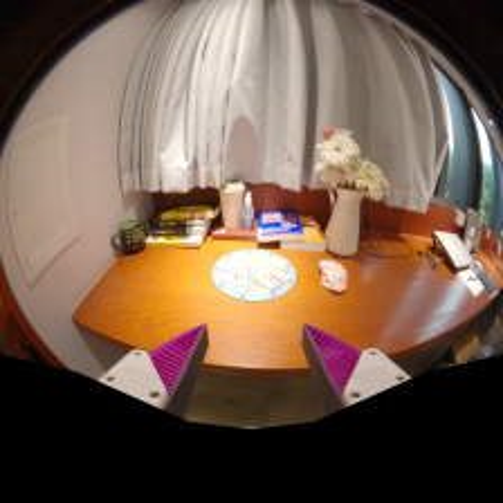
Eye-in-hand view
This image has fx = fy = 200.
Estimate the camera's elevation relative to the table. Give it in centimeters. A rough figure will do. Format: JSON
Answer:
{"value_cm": 32}
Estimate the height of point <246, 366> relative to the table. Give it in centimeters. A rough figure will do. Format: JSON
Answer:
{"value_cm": 0}
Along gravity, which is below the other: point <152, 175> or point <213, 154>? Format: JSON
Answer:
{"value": "point <152, 175>"}
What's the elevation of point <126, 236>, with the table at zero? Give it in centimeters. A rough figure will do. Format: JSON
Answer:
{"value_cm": 7}
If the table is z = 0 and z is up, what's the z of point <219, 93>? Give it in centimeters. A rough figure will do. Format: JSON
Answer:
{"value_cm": 49}
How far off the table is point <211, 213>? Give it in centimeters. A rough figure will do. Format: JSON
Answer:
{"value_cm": 9}
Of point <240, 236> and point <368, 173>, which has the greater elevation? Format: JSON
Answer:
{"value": "point <368, 173>"}
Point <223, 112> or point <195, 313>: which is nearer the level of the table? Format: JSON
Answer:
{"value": "point <195, 313>"}
